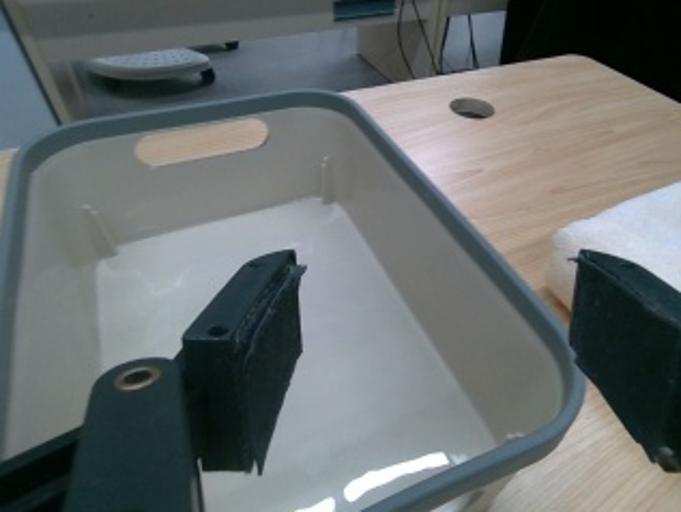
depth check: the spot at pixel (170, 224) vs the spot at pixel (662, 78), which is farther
spot at pixel (662, 78)

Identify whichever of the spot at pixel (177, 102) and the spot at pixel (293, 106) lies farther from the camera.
spot at pixel (177, 102)

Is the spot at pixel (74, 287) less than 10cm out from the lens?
no

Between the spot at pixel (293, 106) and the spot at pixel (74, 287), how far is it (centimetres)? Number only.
17.2

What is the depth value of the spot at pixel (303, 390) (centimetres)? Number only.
25.1

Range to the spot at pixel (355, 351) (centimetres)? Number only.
26.9

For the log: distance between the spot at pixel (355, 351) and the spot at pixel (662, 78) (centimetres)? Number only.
114.5

